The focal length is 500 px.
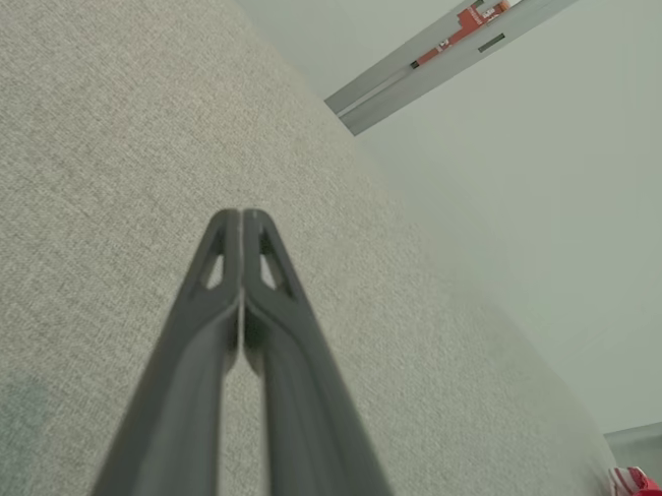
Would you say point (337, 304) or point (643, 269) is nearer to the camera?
point (337, 304)

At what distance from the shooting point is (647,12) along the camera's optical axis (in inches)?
25.93

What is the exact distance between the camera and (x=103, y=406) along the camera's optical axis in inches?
6.13

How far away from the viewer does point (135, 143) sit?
0.207 metres

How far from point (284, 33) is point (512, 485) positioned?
0.593 metres

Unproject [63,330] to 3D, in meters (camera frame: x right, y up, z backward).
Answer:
(-0.087, -0.028, -0.152)

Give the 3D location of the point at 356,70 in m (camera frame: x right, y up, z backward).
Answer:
(0.037, 0.261, -0.727)

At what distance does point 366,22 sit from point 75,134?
23.04 inches

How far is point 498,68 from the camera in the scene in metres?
0.713

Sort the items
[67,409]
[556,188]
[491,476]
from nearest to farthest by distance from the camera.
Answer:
[67,409], [491,476], [556,188]

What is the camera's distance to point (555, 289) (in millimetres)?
985

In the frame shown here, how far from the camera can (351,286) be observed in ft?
1.009

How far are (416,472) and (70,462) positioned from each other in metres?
0.194

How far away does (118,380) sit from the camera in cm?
16.3

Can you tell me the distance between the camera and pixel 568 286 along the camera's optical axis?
0.979 m

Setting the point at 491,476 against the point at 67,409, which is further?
the point at 491,476

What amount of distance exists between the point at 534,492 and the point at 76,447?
0.358m

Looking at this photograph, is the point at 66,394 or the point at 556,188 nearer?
the point at 66,394

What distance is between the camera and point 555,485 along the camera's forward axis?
45.1 cm

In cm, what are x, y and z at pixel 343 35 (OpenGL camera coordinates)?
(1.8, 30.1, -69.2)

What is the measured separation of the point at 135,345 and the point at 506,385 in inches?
14.17

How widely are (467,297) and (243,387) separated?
1.052ft

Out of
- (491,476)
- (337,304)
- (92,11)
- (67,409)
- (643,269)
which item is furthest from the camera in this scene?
(643,269)
